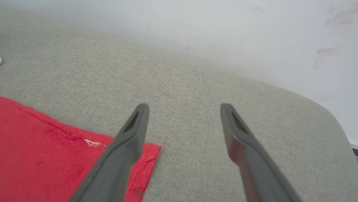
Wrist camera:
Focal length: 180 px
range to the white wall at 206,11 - 0.456 m
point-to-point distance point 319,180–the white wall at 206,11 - 0.421 m
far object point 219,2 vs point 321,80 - point 321,80
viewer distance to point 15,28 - 0.347 m
